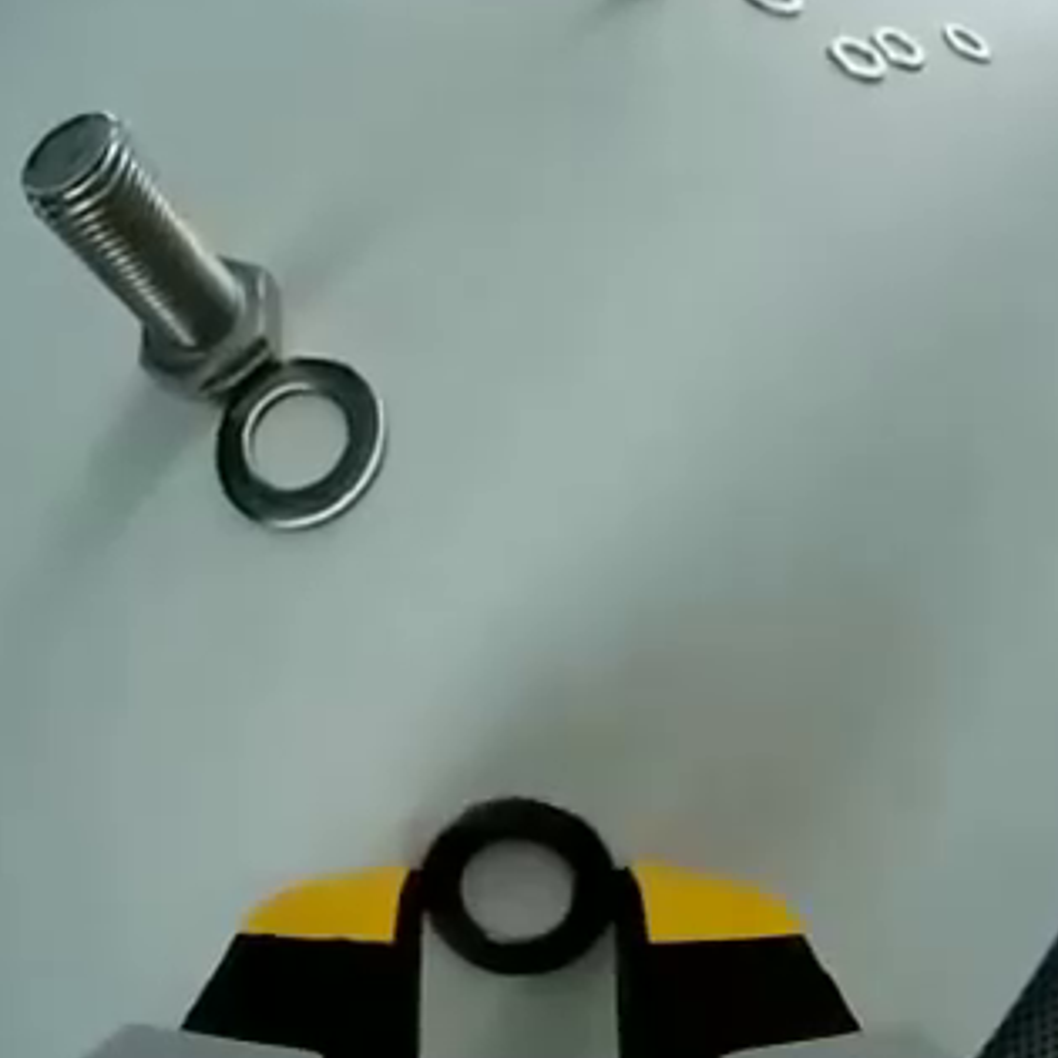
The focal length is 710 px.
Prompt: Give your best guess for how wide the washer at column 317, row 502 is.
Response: 1.4 inches

